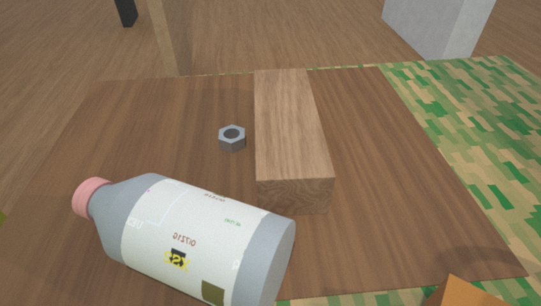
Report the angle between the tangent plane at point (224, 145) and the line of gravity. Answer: around 1 deg
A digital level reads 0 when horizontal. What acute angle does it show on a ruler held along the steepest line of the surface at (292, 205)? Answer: around 90 deg
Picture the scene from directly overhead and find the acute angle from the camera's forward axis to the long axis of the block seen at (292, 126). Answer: around 2 deg
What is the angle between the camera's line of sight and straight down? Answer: around 47 deg
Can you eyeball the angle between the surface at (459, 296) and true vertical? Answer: around 90 deg
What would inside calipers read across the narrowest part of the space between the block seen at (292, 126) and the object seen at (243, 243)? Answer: around 18 mm
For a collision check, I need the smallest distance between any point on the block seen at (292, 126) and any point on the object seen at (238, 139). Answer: around 11 mm
